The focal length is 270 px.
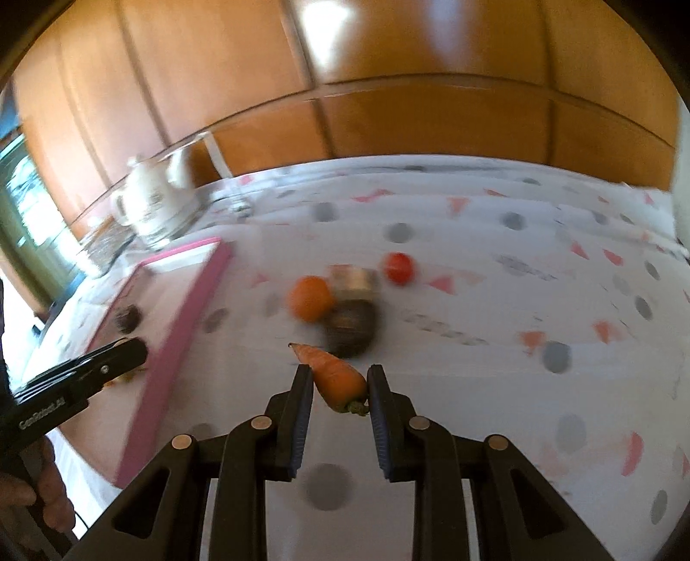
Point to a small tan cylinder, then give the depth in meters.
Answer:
(354, 281), 0.210 meters

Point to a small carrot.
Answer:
(334, 373)

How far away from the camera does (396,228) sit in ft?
0.948

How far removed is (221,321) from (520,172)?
46.6 centimetres

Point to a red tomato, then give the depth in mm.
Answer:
(398, 268), 225 mm

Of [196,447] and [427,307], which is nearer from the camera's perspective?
[196,447]

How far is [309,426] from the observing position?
16.4 cm

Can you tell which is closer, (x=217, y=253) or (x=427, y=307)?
(x=427, y=307)

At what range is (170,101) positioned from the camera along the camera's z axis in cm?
35.9

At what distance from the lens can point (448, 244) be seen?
0.258 metres

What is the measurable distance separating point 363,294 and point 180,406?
0.604ft

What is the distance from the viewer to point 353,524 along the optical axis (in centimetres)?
11.3

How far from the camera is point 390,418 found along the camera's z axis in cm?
8.0

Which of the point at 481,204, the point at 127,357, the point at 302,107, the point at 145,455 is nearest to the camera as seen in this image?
the point at 127,357

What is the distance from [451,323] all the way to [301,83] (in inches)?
16.73

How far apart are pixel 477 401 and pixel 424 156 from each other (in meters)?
0.374

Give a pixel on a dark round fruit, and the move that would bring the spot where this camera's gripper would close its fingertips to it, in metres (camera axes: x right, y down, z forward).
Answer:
(349, 330), offset (0.007, -0.016, 0.055)

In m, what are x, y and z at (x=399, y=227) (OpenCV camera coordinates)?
(0.070, -0.084, 0.289)

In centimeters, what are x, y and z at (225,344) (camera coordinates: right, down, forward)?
(-10.2, 4.0, 22.5)

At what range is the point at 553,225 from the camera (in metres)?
0.231

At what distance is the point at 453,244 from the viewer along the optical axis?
25.7cm
